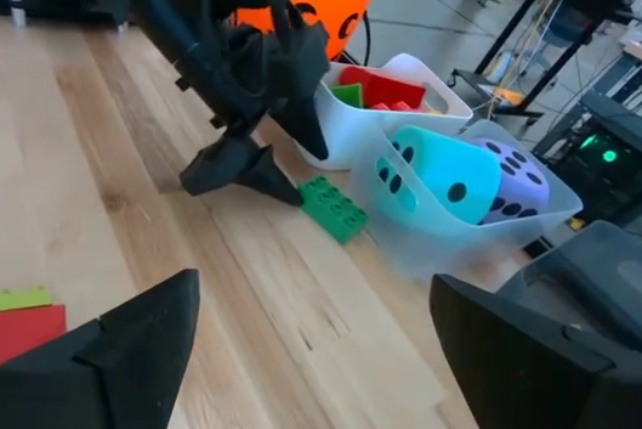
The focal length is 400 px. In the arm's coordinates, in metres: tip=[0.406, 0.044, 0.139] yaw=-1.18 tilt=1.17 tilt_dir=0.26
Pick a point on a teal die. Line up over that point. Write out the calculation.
Teal die: pixel (455, 168)
Spot straight below the gripper: below the image
Gap right in the image: about 0.156 m
Gap up in the image: about 0.193 m
Image right, in the arm's axes = (cos(yaw), sin(yaw)) = (cos(-1.18), sin(-1.18)) = (0.381, -0.925)
Image up, in the arm's axes = (-sin(yaw), cos(yaw)) = (0.925, 0.381)
Move = gap right * image right + gap up * image up = 0.156 * (0.381, -0.925) + 0.193 * (0.925, 0.381) = (0.238, -0.071) m
Target = tip + move = (0.406, 0.044) + (0.238, -0.071) = (0.644, -0.027) m
Length of the move = sqrt(0.238^2 + (-0.071)^2) = 0.248 m
Lined up before the move (within 0.02 m)? 0.248 >= 0.02, so no
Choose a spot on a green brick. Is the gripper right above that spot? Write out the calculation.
Green brick: pixel (340, 216)
Spot straight below the gripper: below the image
Gap right in the image: about 0.085 m
Gap up in the image: about 0.185 m
Image right, in the arm's axes = (cos(yaw), sin(yaw)) = (cos(-1.18), sin(-1.18)) = (0.381, -0.925)
Image up, in the arm's axes = (-sin(yaw), cos(yaw)) = (0.925, 0.381)
Move = gap right * image right + gap up * image up = 0.085 * (0.381, -0.925) + 0.185 * (0.925, 0.381) = (0.204, -0.008) m
Target = tip + move = (0.406, 0.044) + (0.204, -0.008) = (0.610, 0.036) m
Length of the move = sqrt(0.204^2 + (-0.008)^2) = 0.204 m
Lined up (within 0.02 m)? 0.204 >= 0.02, so no
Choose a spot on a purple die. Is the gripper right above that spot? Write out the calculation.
Purple die: pixel (523, 193)
Spot straight below the gripper: below the image
Gap right in the image: about 0.241 m
Gap up in the image: about 0.204 m
Image right, in the arm's axes = (cos(yaw), sin(yaw)) = (cos(-1.18), sin(-1.18)) = (0.381, -0.925)
Image up, in the arm's axes = (-sin(yaw), cos(yaw)) = (0.925, 0.381)
Move = gap right * image right + gap up * image up = 0.241 * (0.381, -0.925) + 0.204 * (0.925, 0.381) = (0.281, -0.145) m
Target = tip + move = (0.406, 0.044) + (0.281, -0.145) = (0.687, -0.101) m
Length of the move = sqrt(0.281^2 + (-0.145)^2) = 0.316 m
Lined up (within 0.02 m)? 0.316 >= 0.02, so no
